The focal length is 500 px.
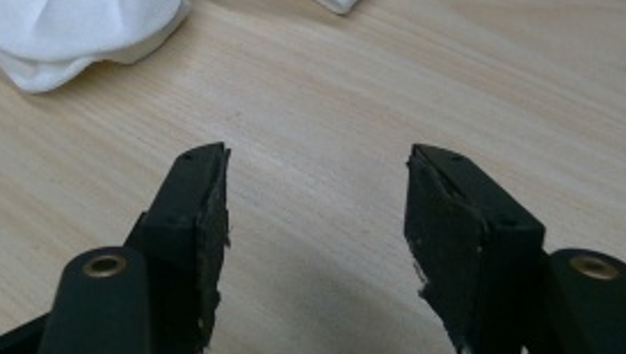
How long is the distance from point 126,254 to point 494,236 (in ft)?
0.17

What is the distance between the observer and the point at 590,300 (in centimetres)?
6.5

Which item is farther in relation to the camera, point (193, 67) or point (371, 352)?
point (193, 67)

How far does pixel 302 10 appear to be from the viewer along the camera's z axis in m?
0.18

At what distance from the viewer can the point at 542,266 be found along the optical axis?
7.3cm

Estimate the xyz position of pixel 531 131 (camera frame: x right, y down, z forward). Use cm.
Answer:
(6.5, -1.4, 15.4)

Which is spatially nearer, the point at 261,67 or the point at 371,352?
the point at 371,352

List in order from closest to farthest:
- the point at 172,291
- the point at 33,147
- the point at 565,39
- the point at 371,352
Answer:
the point at 172,291 < the point at 371,352 < the point at 33,147 < the point at 565,39

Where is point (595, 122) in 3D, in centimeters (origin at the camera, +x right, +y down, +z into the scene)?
(8.5, -1.7, 15.6)

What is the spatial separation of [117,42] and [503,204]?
127mm

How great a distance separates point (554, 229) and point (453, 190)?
71 mm

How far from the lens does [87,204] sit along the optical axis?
142 mm

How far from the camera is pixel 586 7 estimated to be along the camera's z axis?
0.18 meters

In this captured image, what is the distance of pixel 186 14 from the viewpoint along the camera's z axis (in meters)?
0.18

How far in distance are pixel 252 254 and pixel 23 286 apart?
6.3 cm

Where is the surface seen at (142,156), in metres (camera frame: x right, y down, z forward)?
(-0.053, -0.006, 0.150)

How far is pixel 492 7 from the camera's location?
179mm

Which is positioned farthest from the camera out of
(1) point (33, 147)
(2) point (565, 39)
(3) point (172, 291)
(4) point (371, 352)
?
(2) point (565, 39)

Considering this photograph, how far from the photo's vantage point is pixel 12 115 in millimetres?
158

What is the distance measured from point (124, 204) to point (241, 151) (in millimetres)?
38

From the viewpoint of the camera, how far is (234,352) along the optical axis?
12.4cm

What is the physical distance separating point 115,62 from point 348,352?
12.2 centimetres

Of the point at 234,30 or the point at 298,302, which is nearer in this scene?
the point at 298,302
